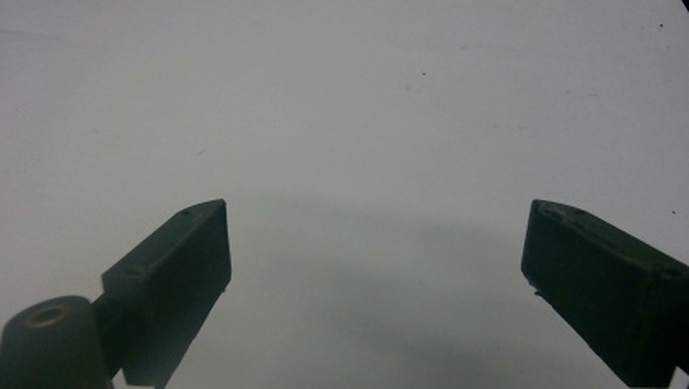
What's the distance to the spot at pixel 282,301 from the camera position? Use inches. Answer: About 5.3 in.
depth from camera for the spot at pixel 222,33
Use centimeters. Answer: Depth: 24.7 cm.
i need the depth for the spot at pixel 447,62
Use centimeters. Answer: Close to 21.2 cm.
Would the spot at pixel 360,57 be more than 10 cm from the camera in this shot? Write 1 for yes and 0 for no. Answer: 1
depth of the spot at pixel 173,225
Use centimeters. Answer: Roughly 8.0 cm from the viewpoint.
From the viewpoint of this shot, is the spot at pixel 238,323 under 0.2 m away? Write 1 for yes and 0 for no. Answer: 1
